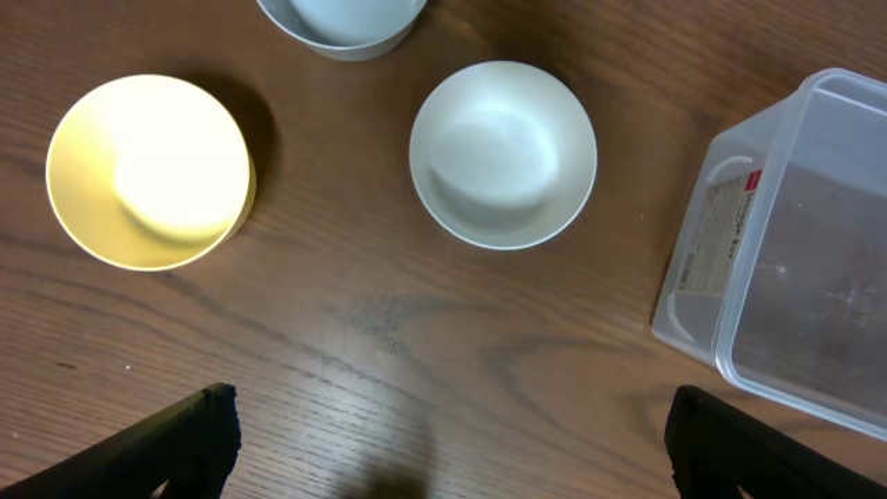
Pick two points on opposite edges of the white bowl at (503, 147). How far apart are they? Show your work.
True size ≈ 12.0 cm
Opposite edges: (436, 88), (568, 221)
Size in the image = √((568 − 436)² + (221 − 88)²) = 187 px
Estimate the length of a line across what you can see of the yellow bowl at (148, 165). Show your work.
True size ≈ 11.7 cm
Opposite edges: (117, 81), (178, 265)
Size in the image = √((178 − 117)² + (265 − 81)²) = 194 px
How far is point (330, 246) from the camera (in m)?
0.321
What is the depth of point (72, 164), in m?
0.275
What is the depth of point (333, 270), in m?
0.321
